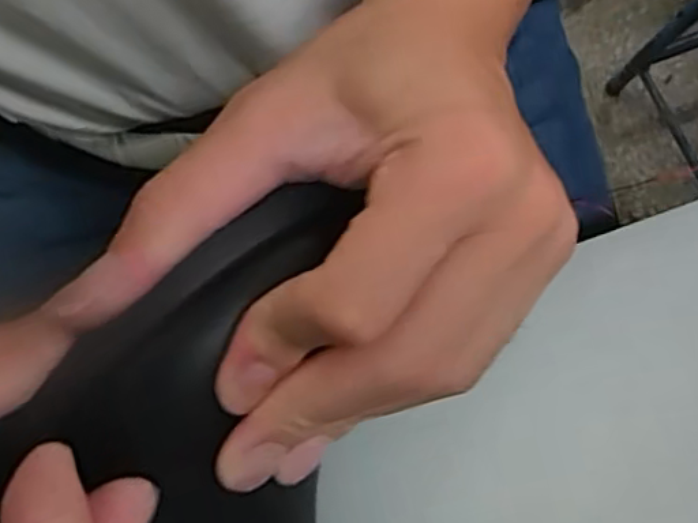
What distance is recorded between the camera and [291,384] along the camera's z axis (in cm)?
20.6

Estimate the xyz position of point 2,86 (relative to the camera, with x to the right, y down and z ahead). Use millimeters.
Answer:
(-124, -66, 303)

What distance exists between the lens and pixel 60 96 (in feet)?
1.04

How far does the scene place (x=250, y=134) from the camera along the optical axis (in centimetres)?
21.2

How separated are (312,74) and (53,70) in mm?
132

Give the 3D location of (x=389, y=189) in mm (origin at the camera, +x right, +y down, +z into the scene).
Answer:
(11, -18, 182)

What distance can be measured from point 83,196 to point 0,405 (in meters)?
0.32

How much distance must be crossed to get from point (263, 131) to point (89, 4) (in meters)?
0.10

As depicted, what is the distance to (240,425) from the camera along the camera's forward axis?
0.21 metres

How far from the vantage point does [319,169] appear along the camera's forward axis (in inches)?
8.31

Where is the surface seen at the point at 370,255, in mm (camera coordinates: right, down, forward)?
(6, -2, 179)

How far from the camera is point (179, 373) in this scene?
0.759 ft

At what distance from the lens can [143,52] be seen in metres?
0.30

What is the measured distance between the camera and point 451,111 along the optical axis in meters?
0.19

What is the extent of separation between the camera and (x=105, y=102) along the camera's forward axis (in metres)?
0.33
